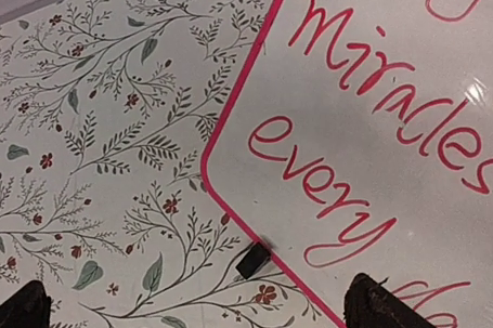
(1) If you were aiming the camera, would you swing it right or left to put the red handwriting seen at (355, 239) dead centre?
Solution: right
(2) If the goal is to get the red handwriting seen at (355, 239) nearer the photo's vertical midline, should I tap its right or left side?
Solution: right
